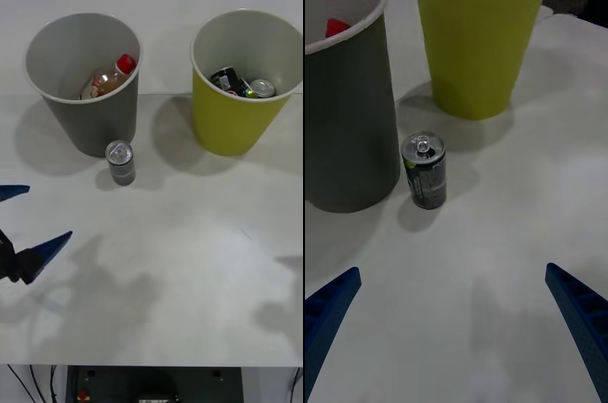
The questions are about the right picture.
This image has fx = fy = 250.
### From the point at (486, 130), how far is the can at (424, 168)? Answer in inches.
8.4

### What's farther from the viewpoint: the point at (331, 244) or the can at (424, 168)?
point at (331, 244)

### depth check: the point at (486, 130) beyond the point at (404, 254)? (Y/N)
Y

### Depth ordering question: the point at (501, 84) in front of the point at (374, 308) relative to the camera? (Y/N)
N

